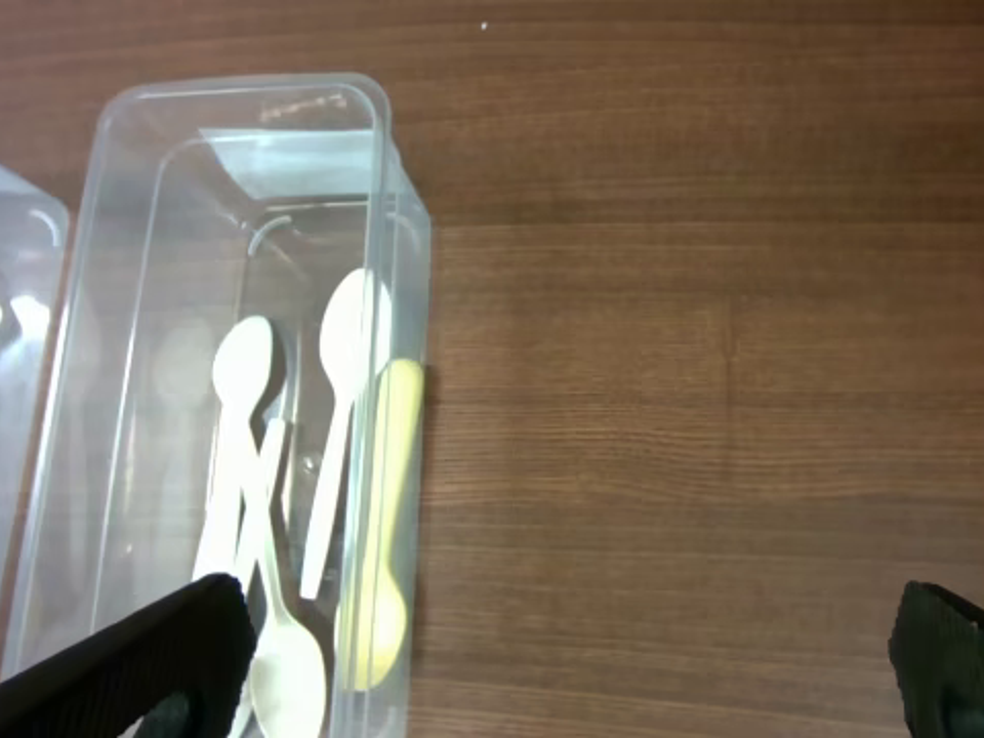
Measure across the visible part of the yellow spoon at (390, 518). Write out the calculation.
Actual size ≈ 15.5 cm
Edge pixels: (360, 690), (417, 365)
Apparent size = √((417 - 360)² + (690 - 365)²) = 330 px
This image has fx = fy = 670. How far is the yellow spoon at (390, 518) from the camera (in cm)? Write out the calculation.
Distance from the camera = focal length × actual size / apparent size = 670 × 15.5 / 330 = 31.5 cm
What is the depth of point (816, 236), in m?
0.352
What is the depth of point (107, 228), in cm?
29.4
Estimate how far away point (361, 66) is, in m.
0.400
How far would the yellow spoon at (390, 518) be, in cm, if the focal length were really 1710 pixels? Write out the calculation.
Distance from the camera = focal length × actual size / apparent size = 1710 × 15.5 / 330 = 80.3 cm
